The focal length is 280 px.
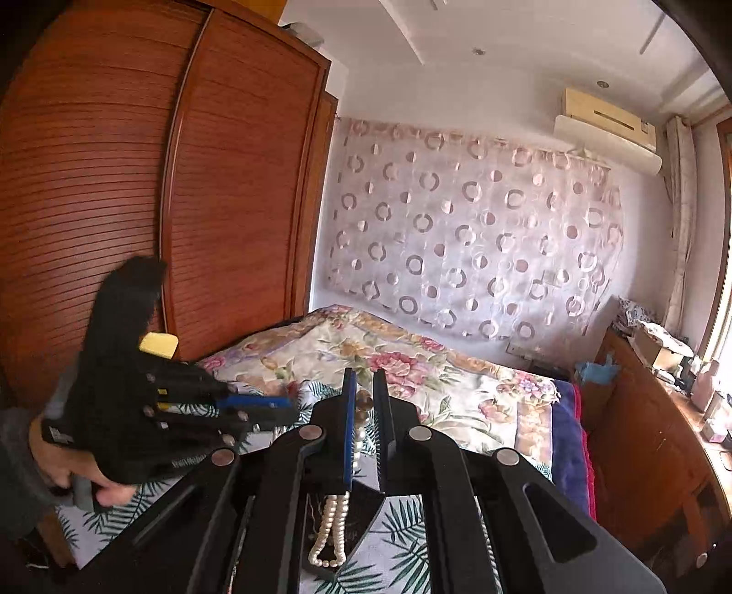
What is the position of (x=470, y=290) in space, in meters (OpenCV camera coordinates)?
(0.763, -0.127, 1.947)

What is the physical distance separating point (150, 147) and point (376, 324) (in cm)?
133.7

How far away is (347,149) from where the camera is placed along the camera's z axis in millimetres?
2060

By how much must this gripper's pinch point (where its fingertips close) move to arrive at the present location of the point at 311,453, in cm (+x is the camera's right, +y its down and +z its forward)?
(-1.7, 0.6, -5.5)

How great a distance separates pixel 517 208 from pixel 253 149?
165.1 cm

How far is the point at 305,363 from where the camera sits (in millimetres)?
1070

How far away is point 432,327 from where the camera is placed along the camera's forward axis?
214.1cm

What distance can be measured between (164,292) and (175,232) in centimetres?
20.7

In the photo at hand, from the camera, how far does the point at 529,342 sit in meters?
1.808

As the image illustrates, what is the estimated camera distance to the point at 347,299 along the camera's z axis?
2401mm

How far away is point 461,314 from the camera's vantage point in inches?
79.54

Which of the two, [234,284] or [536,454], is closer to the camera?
[536,454]

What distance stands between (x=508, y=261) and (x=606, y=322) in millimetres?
918

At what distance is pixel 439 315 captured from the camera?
2094 mm

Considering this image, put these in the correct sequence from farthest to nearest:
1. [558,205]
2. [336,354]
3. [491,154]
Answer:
[491,154]
[558,205]
[336,354]

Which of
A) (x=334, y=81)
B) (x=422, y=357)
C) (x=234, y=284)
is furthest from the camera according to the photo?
(x=334, y=81)

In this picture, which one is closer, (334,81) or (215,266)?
(215,266)

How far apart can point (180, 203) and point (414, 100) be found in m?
1.910

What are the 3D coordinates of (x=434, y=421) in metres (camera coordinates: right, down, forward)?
(0.240, 0.390, 0.892)

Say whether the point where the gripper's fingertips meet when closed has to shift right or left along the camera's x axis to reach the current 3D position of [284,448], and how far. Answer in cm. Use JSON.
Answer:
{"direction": "left", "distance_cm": 2.4}

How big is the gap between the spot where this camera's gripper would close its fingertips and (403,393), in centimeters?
95.3

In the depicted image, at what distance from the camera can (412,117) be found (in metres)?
1.790

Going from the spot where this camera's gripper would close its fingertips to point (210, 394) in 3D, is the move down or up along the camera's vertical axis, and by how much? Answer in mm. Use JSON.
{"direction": "down", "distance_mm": 26}

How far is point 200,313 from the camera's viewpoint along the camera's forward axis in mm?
966

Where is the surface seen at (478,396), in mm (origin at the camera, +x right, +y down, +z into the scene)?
(473, 366, 1064)

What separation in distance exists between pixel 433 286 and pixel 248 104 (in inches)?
66.92

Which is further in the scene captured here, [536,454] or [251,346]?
[251,346]
